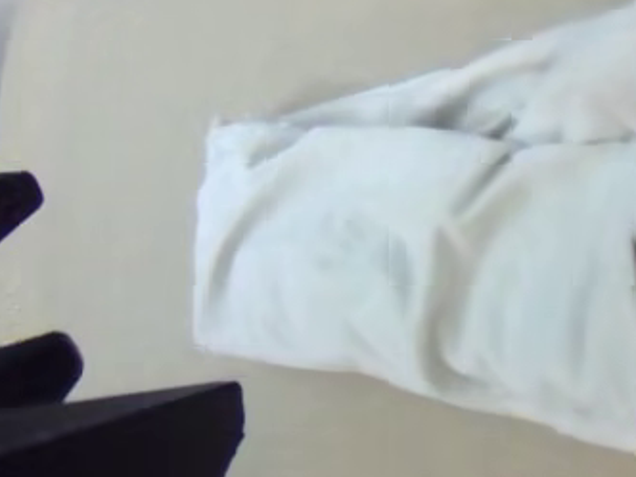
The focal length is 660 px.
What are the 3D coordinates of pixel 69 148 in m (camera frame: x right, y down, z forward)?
(-0.236, -0.082, 0.586)

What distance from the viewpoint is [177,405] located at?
0.284 feet

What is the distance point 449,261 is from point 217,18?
0.280 metres

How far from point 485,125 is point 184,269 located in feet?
0.795

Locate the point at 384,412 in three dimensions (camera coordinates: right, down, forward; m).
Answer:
(0.031, 0.086, 0.316)

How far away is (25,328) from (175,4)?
36.9 centimetres

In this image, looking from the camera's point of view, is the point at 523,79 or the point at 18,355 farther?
the point at 523,79

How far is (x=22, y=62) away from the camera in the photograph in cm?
72.0

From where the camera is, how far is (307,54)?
372 millimetres

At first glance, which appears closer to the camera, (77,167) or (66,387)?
(66,387)

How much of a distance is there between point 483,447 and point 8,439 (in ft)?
0.826

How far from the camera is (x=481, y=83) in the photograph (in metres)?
0.273

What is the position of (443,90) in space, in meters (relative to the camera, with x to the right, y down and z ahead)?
(0.055, -0.066, 0.287)

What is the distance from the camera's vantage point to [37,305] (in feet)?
2.024

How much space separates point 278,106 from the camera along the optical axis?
1.260ft

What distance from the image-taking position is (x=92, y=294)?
0.531 m

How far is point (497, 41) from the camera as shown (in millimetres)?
286

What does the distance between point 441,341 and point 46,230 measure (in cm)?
48.1

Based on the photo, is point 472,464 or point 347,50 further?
point 347,50

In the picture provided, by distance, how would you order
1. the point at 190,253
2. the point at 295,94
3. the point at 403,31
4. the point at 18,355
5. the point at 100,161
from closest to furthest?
the point at 18,355
the point at 403,31
the point at 295,94
the point at 190,253
the point at 100,161

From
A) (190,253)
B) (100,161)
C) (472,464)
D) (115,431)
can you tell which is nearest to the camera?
(115,431)

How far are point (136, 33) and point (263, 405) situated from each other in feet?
1.061

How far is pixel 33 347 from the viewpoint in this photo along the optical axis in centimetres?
10.9
